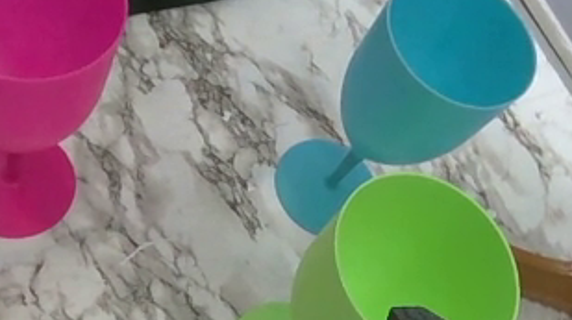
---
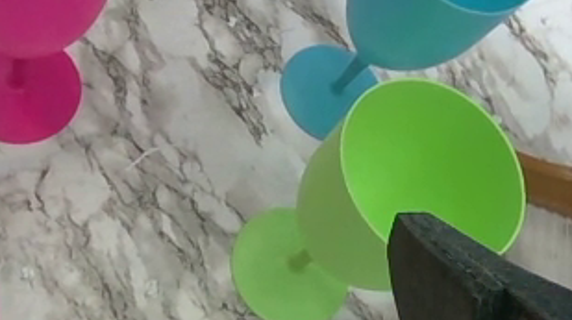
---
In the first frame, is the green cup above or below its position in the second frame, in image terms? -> below
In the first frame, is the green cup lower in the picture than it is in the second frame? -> yes
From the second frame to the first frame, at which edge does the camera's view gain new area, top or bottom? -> top
